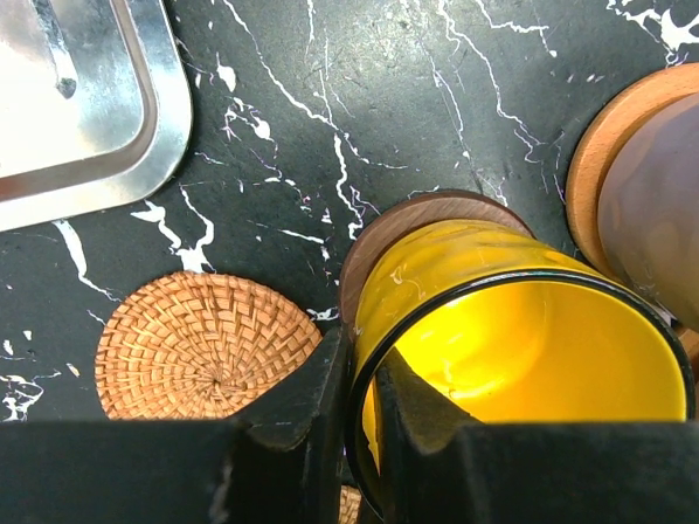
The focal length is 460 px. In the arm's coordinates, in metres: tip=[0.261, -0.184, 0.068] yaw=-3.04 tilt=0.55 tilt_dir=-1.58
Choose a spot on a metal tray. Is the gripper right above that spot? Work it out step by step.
Metal tray: at (97, 108)
Spot straight below the gripper: (359, 341)
Offset right in the picture: about -0.096 m
Offset up in the picture: about 0.074 m
Picture right, in the arm's axes = (cos(yaw), sin(yaw)) = (cos(-3.04), sin(-3.04)) = (-0.995, -0.101)
Picture up, in the arm's axes = (-sin(yaw), cos(yaw)) = (0.101, -0.995)
Move = offset right * picture right + offset up * picture up = -0.096 * (-0.995, -0.101) + 0.074 * (0.101, -0.995) = (0.103, -0.064) m
Goal = tip + move = (0.261, -0.184) + (0.103, -0.064) = (0.364, -0.248) m
Distance to move = sqrt(0.103^2 + (-0.064)^2) = 0.121 m
Lined up (within 0.02 m)? 0.121 >= 0.02, so no
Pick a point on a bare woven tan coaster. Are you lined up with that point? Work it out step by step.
Bare woven tan coaster: at (195, 344)
Spot straight below the gripper: (359, 341)
Offset right in the picture: about -0.070 m
Offset up in the picture: about -0.023 m
Picture right, in the arm's axes = (cos(yaw), sin(yaw)) = (cos(-3.04), sin(-3.04)) = (-0.995, -0.101)
Picture up, in the arm's axes = (-sin(yaw), cos(yaw)) = (0.101, -0.995)
Move = offset right * picture right + offset up * picture up = -0.070 * (-0.995, -0.101) + (-0.023) * (0.101, -0.995) = (0.067, 0.030) m
Goal = tip + move = (0.261, -0.184) + (0.067, 0.030) = (0.328, -0.154) m
Distance to move = sqrt(0.067^2 + 0.030^2) = 0.073 m
Lined up (within 0.02 m)? 0.073 >= 0.02, so no
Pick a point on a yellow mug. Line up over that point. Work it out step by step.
Yellow mug: at (510, 326)
Spot straight below the gripper: (359, 341)
Offset right in the picture: about 0.063 m
Offset up in the picture: about -0.010 m, after correcting for the viewing angle (in raw pixels, the point is above the landing spot)
Picture right, in the arm's axes = (cos(yaw), sin(yaw)) = (cos(-3.04), sin(-3.04)) = (-0.995, -0.101)
Picture up, in the arm's axes = (-sin(yaw), cos(yaw)) = (0.101, -0.995)
Move = offset right * picture right + offset up * picture up = 0.063 * (-0.995, -0.101) + (-0.010) * (0.101, -0.995) = (-0.064, 0.004) m
Goal = tip + move = (0.261, -0.184) + (-0.064, 0.004) = (0.197, -0.180) m
Distance to move = sqrt((-0.064)^2 + 0.004^2) = 0.064 m
Lined up already (within 0.02 m)? 0.064 >= 0.02, so no
